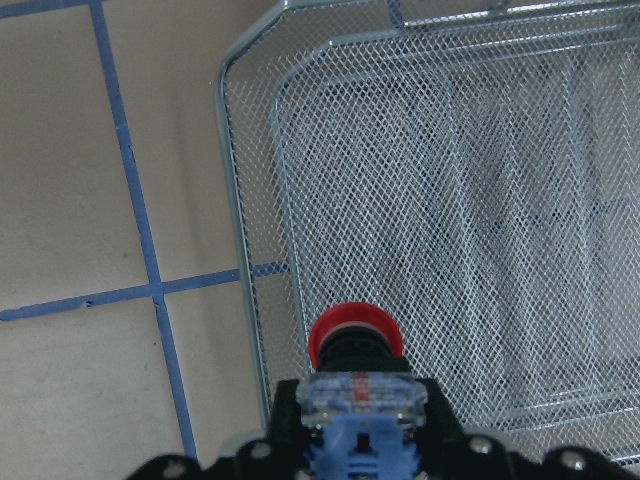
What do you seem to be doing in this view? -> Holding something over a basket
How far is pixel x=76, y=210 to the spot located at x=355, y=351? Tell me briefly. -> I get 304 mm.
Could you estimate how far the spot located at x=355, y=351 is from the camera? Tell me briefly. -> Close to 170 mm.
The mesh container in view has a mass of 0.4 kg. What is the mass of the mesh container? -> 0.4 kg
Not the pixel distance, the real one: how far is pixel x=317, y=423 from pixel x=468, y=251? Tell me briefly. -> About 273 mm, straight-line.
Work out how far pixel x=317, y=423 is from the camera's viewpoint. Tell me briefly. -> Pixel x=317, y=423 sits about 127 mm away.
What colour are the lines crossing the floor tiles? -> The lines on the floor are blue.
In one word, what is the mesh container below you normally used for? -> Storage
